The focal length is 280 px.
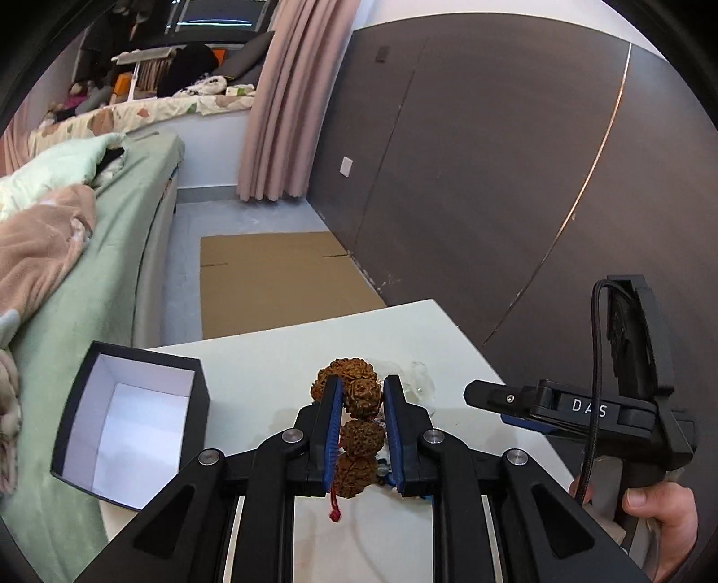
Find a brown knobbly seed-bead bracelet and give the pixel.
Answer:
(359, 433)

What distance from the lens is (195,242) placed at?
1068 millimetres

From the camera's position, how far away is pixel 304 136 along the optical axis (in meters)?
1.281

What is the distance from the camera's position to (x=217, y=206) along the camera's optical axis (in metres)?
1.362

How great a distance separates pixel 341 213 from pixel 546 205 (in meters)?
0.994

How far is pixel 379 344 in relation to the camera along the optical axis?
0.315 m

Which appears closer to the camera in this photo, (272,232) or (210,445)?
(210,445)

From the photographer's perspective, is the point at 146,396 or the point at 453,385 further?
the point at 453,385

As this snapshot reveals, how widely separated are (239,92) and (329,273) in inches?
45.38

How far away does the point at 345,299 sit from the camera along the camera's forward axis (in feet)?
3.465

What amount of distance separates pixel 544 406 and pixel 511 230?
0.619 metres

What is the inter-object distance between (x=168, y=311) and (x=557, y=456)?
104.8cm

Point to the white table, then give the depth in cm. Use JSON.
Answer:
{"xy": [269, 372], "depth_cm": 24.8}

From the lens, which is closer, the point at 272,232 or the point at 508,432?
the point at 508,432

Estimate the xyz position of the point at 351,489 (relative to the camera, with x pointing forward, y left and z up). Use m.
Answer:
(0.112, 0.005, -0.084)

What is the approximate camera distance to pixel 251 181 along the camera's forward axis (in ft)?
4.283

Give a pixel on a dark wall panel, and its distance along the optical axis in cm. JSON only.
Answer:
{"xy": [494, 157], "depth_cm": 59.3}

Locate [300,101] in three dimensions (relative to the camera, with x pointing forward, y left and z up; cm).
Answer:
(111.0, 31.5, 109.9)

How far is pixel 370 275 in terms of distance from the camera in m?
1.171

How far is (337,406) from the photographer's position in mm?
100
